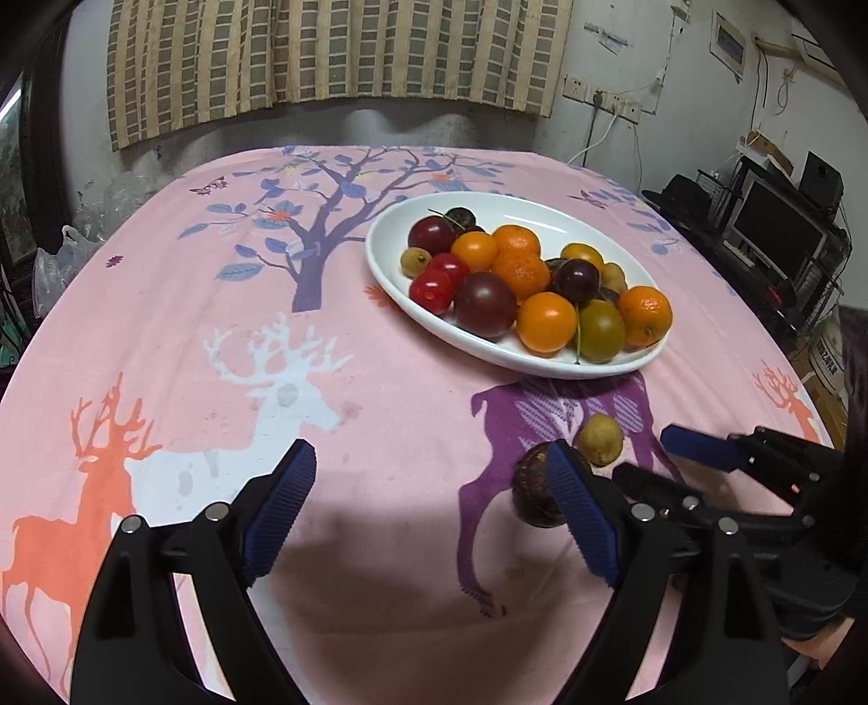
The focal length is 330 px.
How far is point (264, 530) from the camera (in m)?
0.071
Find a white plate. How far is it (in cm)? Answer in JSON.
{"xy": [556, 229], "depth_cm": 32.8}
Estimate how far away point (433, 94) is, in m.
0.729
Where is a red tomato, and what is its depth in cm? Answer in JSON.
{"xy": [432, 289], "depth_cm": 20.1}
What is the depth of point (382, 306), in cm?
23.2
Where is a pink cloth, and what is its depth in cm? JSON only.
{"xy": [239, 312], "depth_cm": 21.9}
